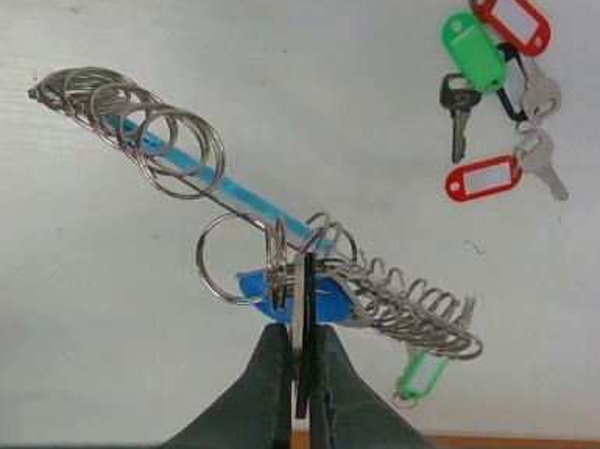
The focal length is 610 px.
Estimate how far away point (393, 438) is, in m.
0.08
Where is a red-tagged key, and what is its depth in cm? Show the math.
Pixel: (487, 178)
Edge pixels: (446, 187), (520, 169)
Size in pixels = √((520 − 446)² + (187 − 169)²) = 76 px
Real size ≈ 4.7 cm
Depth = focal length × real size / size in pixels = 610 × 4.7 / 76 = 37.7 cm
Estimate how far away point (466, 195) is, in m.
0.38
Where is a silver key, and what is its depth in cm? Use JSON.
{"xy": [535, 152], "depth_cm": 36.9}
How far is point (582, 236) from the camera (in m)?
0.40
